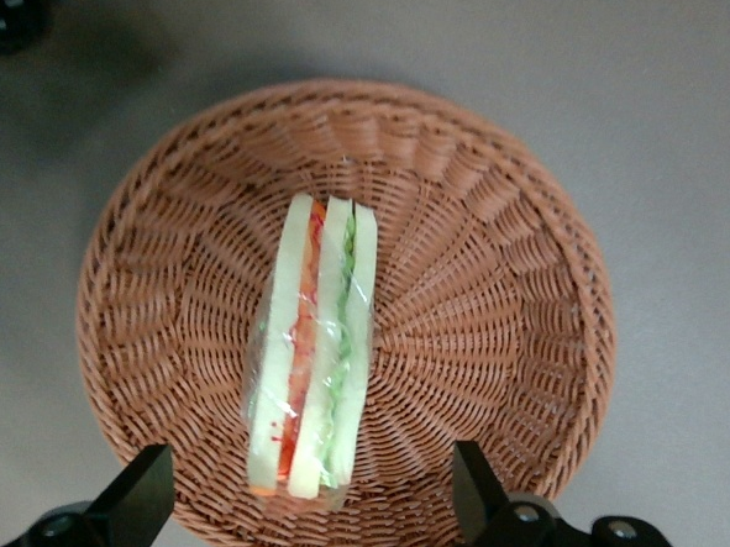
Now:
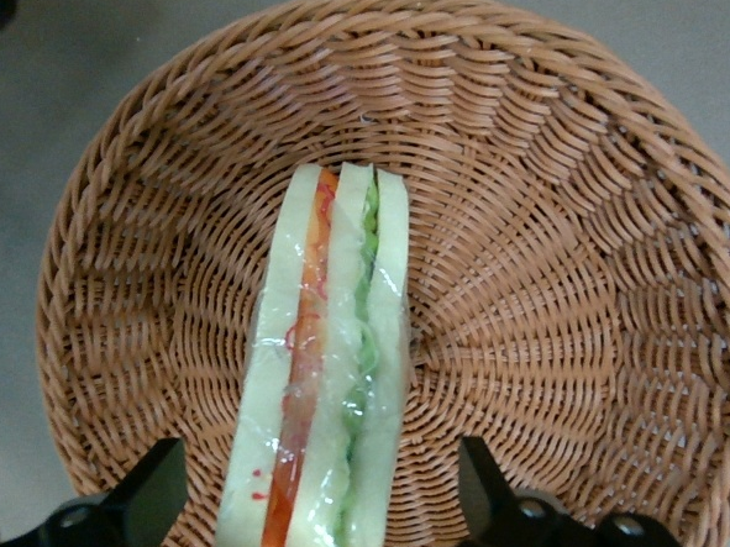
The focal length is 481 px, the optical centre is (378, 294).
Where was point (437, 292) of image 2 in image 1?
[393, 295]
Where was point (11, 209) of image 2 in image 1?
[36, 198]
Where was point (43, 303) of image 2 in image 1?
[86, 290]
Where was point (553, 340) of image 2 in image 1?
[475, 334]
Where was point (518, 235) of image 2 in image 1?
[455, 257]
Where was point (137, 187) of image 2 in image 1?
[166, 202]
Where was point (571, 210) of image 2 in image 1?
[495, 241]
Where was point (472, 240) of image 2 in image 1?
[421, 259]
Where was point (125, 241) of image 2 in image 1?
[151, 242]
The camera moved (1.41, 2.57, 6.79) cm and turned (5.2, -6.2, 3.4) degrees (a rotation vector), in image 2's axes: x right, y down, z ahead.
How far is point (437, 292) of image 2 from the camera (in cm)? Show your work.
Match in image 1: (393, 295)
Lens distortion: small
Corrected for the turn = (393, 295) rotated by (-5.2, 6.2, -3.4) degrees = (447, 337)
Parallax in y = 337 − 292 = 45 px
Pixels from centre = 337 − 294 = 43 px
Depth = (focal length × move down − pixels from centre × move ahead) ÷ parallax = (481 × 2.57 − 43 × 6.79) ÷ 45 = (1236.17 − 291.97) ÷ 45 = 944.2 ÷ 45 = 21.0 cm
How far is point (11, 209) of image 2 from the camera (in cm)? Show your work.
Match in image 1: (36, 198)
Lens distortion: small
Corrected for the turn = (36, 198) rotated by (-5.2, 6.2, -3.4) degrees = (109, 265)
Parallax in x = 109 − 11 = 98 px
Pixels from centre = 109 − 378 = -269 px
Depth = (focal length × move right − pixels from centre × move ahead) ÷ parallax = (481 × 1.41 − (-269) × 6.79) ÷ 98 = (678.21 − (-1826.51)) ÷ 98 = 2504.72 ÷ 98 = 25.6 cm
